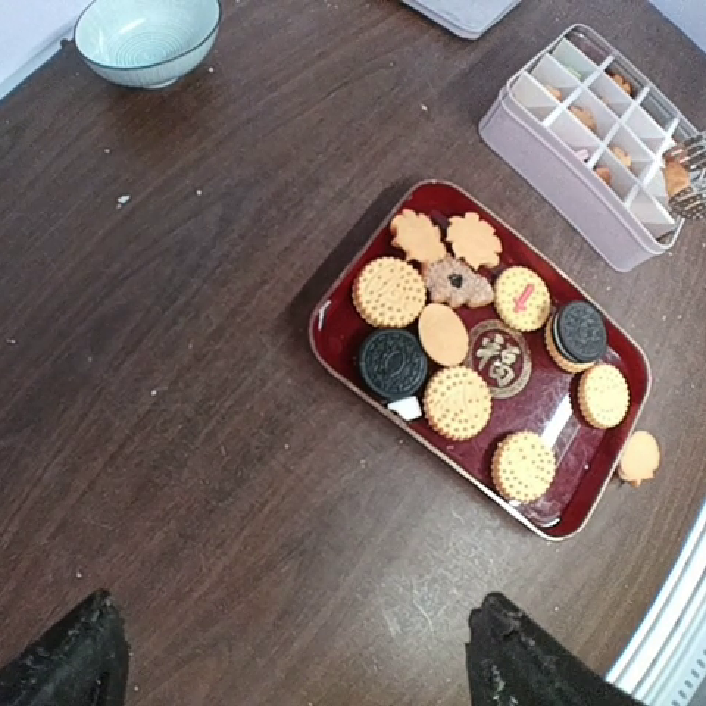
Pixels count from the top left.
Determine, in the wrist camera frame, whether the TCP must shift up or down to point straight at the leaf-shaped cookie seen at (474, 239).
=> Up
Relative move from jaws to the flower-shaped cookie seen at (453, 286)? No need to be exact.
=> Right by 0.11 m, up by 0.00 m, forward by 0.26 m
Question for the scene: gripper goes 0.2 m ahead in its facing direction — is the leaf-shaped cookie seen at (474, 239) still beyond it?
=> Yes
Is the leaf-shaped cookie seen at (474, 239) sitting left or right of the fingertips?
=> Right
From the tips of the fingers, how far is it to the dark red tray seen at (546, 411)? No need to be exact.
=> 0.29 m
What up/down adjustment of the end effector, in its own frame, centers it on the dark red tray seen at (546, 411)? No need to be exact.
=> Down by 0.07 m
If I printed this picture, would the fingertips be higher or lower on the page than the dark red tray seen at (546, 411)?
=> Lower
